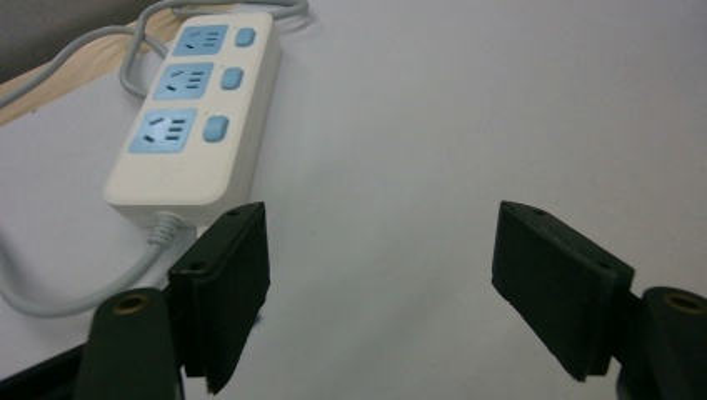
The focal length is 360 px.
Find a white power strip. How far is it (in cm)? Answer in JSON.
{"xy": [185, 164], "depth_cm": 19.7}
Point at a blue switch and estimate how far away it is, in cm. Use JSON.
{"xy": [217, 122], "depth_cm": 20.9}
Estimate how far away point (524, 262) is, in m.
0.09
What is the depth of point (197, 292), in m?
0.07
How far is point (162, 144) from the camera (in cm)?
20.6
